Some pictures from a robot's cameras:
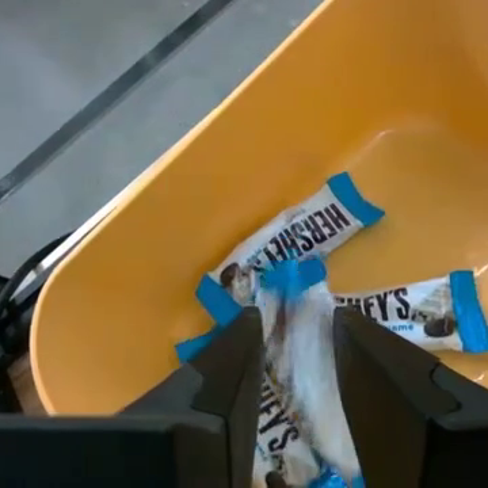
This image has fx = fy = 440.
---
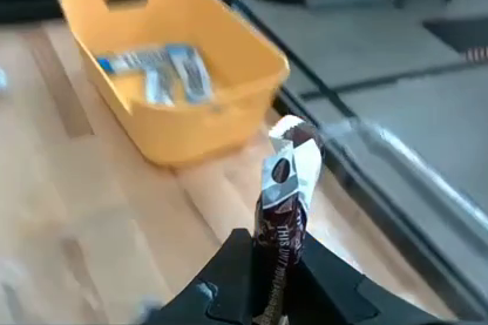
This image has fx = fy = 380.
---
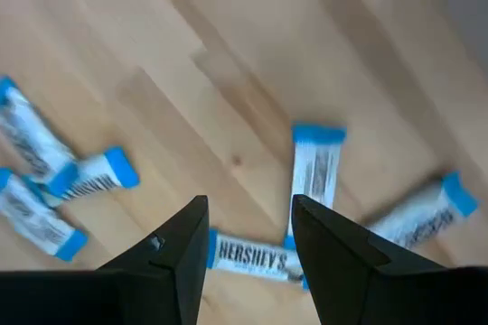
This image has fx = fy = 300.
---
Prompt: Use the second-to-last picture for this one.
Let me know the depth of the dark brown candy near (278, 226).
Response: Roughly 86 millimetres

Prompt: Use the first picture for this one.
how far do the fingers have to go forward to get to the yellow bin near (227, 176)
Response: Roughly 82 millimetres

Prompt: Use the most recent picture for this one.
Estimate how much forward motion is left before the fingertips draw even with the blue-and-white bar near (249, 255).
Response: Roughly 85 millimetres

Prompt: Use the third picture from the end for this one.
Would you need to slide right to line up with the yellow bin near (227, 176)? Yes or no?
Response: No

